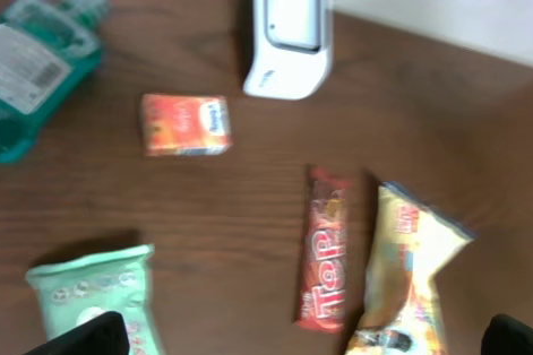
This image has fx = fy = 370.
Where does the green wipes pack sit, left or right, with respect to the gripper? Pretty sure it's left.
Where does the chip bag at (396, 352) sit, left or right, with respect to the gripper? Pretty sure it's right.
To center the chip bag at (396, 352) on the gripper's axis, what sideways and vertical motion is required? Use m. The gripper should go 0.102 meters to the right and 0.242 meters down.
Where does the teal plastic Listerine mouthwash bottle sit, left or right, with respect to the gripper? Pretty sure it's left.
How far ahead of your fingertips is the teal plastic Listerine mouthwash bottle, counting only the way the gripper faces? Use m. Still 0.222 meters.
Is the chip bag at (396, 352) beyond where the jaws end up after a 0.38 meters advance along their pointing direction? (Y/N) N
